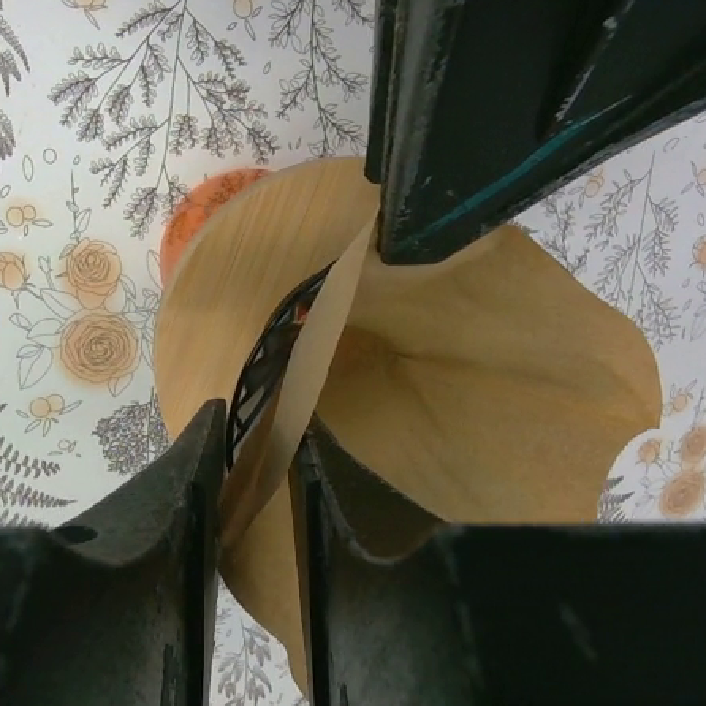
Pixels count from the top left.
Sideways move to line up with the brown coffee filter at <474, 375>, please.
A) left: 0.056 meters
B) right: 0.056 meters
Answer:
B)
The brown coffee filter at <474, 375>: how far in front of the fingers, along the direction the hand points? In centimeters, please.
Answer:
1.2 centimeters
